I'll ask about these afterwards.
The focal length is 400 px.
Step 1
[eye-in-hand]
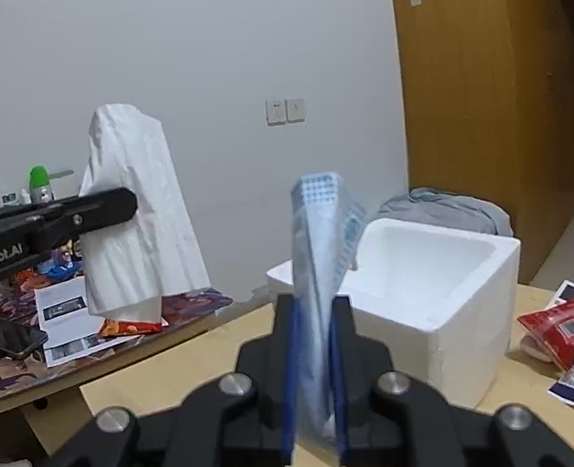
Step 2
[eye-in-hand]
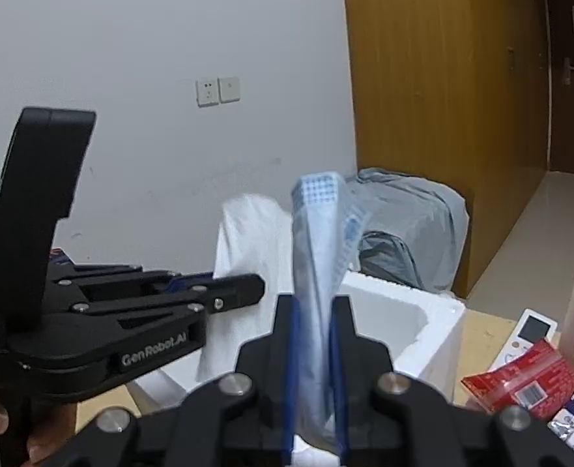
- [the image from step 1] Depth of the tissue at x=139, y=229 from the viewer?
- Approximately 21.6 centimetres.
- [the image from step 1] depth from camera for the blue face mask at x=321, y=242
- Approximately 12.5 centimetres.
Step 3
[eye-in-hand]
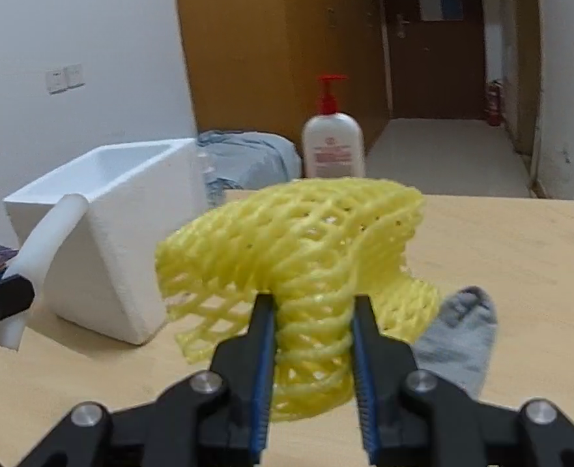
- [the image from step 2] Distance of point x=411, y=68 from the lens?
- Approximately 151.5 centimetres.
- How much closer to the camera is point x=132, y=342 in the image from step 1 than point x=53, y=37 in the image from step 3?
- 59.5 centimetres.
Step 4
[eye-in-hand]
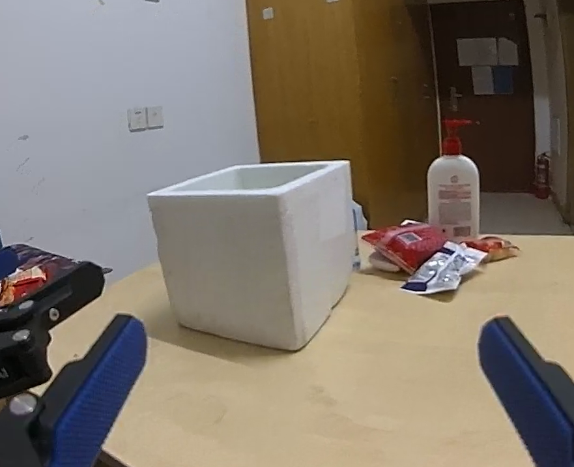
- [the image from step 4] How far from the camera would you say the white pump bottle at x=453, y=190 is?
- Approximately 56.3 centimetres.
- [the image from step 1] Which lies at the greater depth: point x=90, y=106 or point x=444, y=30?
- Point x=444, y=30.
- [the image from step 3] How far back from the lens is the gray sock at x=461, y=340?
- Approximately 31.7 centimetres.
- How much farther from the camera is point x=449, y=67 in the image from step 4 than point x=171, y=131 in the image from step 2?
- 250.5 centimetres.
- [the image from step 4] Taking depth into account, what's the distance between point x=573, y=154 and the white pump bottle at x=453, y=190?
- Approximately 268.3 centimetres.
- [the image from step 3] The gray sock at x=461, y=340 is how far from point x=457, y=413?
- Approximately 28.4 centimetres.
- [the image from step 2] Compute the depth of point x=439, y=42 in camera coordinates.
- Approximately 138.5 centimetres.
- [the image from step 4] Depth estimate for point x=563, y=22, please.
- Approximately 211.7 centimetres.
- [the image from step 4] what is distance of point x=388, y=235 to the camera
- Approximately 53.2 centimetres.
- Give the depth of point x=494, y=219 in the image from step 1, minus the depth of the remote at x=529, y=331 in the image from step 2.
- 113.6 centimetres.
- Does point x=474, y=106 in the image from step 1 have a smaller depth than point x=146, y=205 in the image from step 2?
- No.
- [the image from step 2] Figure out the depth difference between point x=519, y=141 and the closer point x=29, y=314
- Approximately 201.4 centimetres.
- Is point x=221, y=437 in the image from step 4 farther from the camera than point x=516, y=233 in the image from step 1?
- No.
